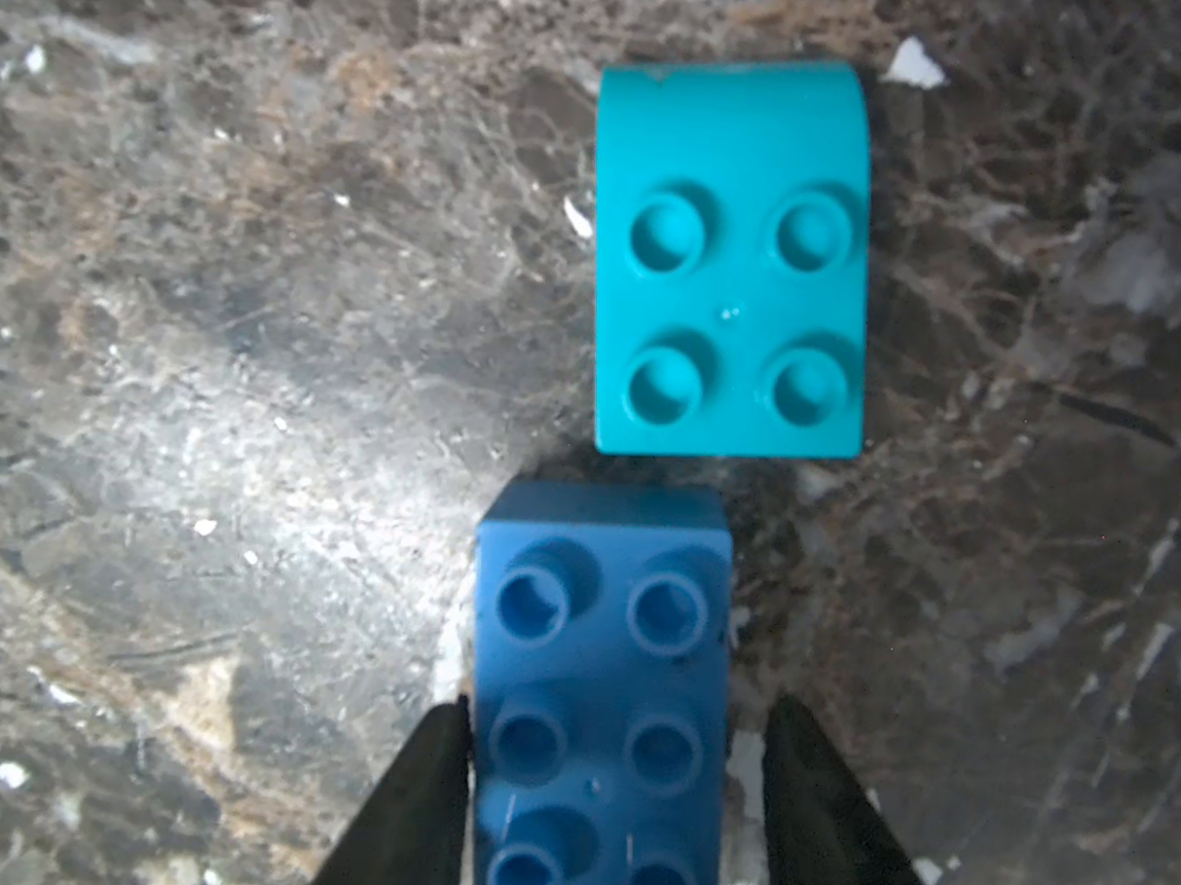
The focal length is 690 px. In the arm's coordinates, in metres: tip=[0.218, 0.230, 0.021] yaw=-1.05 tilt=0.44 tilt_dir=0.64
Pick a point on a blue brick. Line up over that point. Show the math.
Blue brick: pixel (604, 566)
Where the gripper would land: (609, 737)
Gap right in the picture: about 0.000 m
Gap up in the picture: about 0.026 m
Picture right, in the arm's axes = (cos(yaw), sin(yaw)) = (cos(-1.05), sin(-1.05)) = (0.498, -0.867)
Picture up, in the arm's axes = (-sin(yaw), cos(yaw)) = (0.867, 0.498)
Move = gap right * picture right + gap up * picture up = 0.000 * (0.498, -0.867) + 0.026 * (0.867, 0.498) = (0.023, 0.013) m
Goal = tip + move = (0.218, 0.230) + (0.023, 0.013) = (0.241, 0.243) m
Distance to move = sqrt(0.023^2 + 0.013^2) = 0.026 m
Lined up before moving (within 0.02 m)? 0.026 >= 0.02, so no
